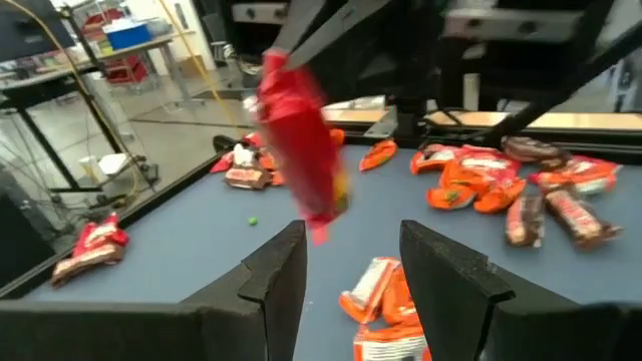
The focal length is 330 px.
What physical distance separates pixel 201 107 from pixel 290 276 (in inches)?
204.97

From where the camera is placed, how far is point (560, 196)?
0.37 m

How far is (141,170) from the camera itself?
9.663 ft

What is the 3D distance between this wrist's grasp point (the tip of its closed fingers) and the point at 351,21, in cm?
8.0

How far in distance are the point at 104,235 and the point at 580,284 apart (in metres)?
0.60

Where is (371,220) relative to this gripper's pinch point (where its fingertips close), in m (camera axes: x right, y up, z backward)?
(0.054, -0.030, -0.325)

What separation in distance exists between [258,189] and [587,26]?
50.2 cm

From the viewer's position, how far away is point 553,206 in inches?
14.62

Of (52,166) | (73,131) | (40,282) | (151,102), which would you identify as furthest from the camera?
(151,102)

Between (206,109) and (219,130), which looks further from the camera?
(206,109)

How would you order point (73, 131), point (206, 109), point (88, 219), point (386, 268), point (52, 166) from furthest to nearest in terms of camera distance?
point (206, 109), point (73, 131), point (52, 166), point (88, 219), point (386, 268)

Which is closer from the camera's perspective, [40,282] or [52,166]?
[40,282]

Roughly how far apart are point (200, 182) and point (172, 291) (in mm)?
290

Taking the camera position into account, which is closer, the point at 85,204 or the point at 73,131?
the point at 85,204

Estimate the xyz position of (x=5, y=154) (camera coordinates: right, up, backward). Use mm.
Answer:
(-2362, 214, -2390)

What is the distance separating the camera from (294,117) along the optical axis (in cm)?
9.4

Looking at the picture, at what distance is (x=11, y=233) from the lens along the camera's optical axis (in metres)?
2.00

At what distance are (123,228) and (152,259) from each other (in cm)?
13.3

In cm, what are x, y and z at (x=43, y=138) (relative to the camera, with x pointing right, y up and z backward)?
(-218.0, 34.9, -250.1)

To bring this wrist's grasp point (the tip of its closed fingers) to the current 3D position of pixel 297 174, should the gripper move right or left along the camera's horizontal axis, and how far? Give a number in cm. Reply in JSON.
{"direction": "left", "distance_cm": 1.8}

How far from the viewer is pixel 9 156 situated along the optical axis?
2410 mm

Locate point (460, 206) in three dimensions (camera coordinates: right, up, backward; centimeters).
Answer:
(17.4, -2.8, -41.1)

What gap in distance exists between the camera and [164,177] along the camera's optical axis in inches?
114.40

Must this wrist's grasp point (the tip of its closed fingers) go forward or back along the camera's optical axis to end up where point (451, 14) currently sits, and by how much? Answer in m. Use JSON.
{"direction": "forward", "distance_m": 0.029}

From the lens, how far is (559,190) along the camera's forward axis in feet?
1.25

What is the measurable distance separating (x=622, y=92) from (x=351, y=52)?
115.88 inches

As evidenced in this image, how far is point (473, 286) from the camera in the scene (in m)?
0.06
